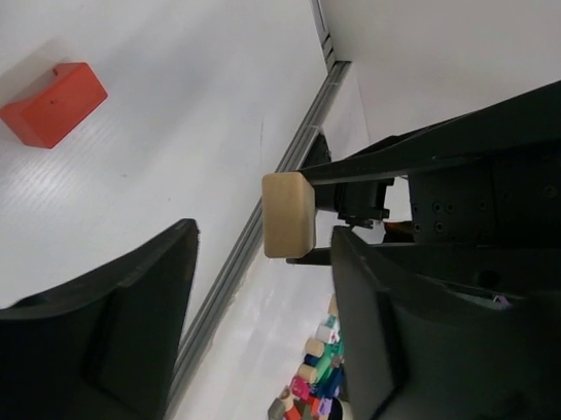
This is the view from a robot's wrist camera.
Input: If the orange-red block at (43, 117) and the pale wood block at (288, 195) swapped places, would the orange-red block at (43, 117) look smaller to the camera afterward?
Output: no
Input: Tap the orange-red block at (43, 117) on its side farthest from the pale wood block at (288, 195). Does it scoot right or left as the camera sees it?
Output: right
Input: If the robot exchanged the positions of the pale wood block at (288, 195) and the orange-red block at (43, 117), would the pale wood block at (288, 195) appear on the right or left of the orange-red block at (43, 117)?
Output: left
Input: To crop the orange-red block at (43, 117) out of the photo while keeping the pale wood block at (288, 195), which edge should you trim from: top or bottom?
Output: top
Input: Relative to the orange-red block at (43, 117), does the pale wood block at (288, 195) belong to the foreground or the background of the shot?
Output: the foreground
